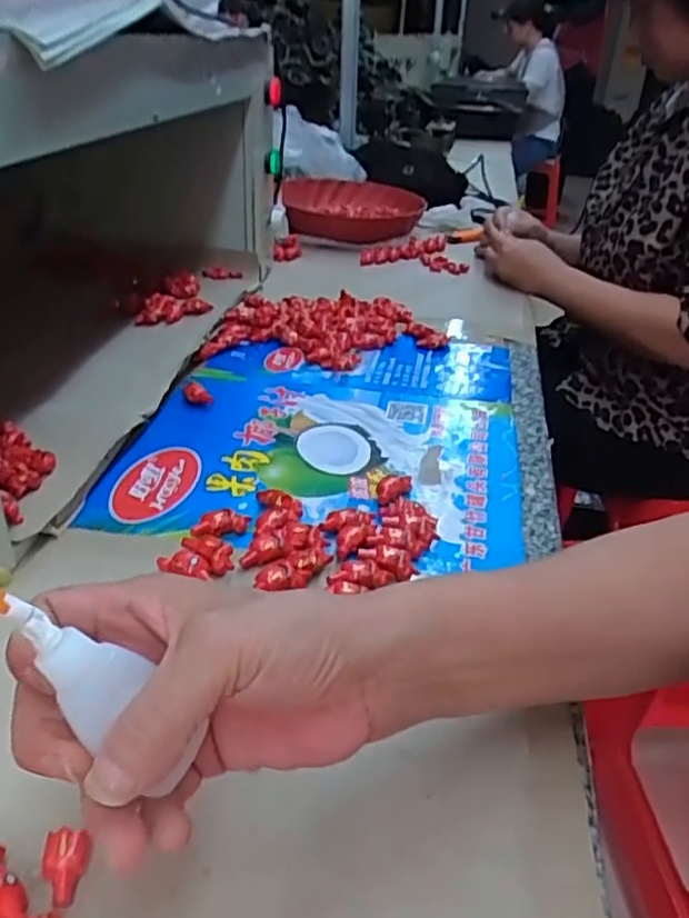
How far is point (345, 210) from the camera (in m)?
1.162
